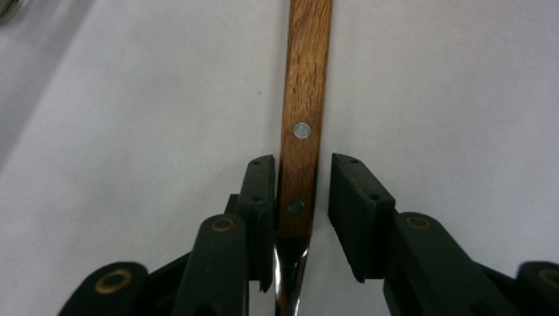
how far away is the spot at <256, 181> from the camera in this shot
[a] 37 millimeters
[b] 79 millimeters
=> b
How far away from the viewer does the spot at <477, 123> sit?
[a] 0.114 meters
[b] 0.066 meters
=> a
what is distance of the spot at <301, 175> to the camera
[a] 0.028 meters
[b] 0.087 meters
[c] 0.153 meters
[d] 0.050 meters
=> b
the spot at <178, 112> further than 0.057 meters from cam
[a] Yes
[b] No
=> a
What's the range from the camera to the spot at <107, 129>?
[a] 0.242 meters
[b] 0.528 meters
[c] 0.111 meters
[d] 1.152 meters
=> c
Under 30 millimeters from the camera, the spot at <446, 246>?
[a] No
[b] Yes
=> a
